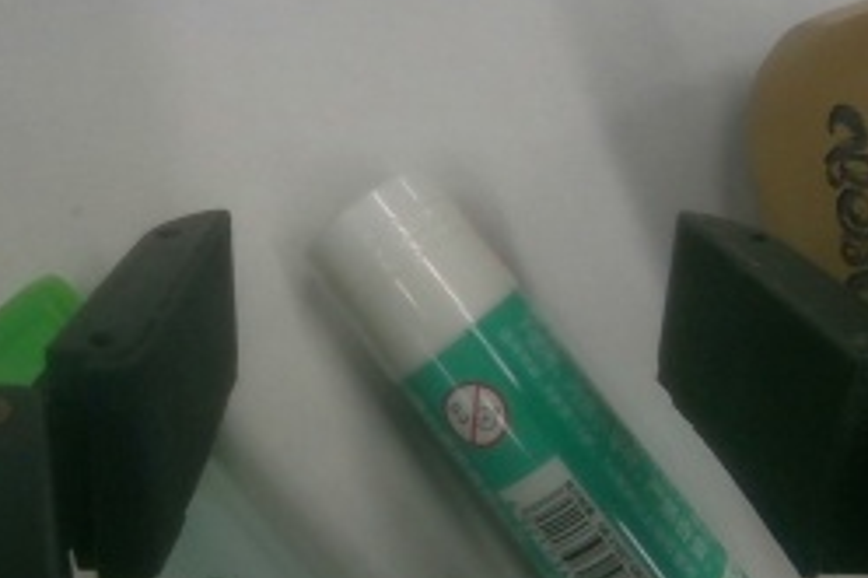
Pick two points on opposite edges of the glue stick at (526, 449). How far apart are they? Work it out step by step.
True size ≈ 2.4 cm
Opposite edges: (476, 492), (594, 393)
Apparent size = √((594 - 476)² + (492 - 393)²) = 154 px
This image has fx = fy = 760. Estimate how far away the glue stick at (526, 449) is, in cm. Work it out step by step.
Depth = focal length × true size / apparent size = 760 × 2.4 / 154 = 11.8 cm
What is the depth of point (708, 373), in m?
0.089
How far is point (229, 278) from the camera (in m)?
0.101
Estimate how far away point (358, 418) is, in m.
0.134
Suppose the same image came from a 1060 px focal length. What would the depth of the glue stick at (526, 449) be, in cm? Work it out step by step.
Depth = focal length × true size / apparent size = 1060 × 2.4 / 154 = 16.5 cm
